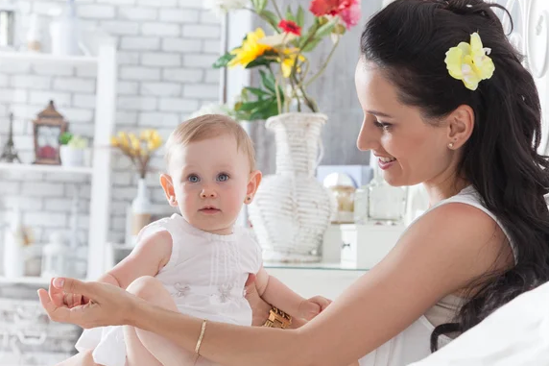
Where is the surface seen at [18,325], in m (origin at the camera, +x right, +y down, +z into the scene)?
(-1.65, 0.92, 5.09)

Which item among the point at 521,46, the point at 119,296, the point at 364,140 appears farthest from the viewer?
the point at 521,46

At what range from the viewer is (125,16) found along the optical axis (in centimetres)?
574

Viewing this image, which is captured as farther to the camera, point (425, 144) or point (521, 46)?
point (521, 46)

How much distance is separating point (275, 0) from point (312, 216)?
53.5 inches

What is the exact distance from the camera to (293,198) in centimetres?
266

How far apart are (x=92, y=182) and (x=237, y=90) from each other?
153 cm

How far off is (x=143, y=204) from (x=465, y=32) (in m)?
4.12

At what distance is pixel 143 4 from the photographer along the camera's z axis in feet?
18.9

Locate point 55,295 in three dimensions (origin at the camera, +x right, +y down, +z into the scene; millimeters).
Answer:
(-323, 165, 1163)

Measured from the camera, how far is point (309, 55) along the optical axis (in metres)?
3.55

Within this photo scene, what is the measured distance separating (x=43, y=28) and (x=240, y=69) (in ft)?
7.14

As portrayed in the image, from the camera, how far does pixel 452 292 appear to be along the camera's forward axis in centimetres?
127

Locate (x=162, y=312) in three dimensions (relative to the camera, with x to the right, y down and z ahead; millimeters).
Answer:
(-168, 195, 1187)

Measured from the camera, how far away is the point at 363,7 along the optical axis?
3.61 m

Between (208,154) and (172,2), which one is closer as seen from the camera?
(208,154)

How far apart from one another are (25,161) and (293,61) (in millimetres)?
3347

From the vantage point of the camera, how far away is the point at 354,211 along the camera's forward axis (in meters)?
2.96

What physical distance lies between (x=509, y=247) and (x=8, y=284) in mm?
4705

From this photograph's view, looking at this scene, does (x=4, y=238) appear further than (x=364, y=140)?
Yes

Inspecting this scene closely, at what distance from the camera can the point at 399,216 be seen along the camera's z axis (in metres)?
2.70

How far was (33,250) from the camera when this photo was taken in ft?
17.1

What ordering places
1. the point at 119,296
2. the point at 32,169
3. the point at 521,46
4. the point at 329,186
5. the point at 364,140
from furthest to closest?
the point at 32,169 > the point at 329,186 > the point at 521,46 > the point at 364,140 > the point at 119,296
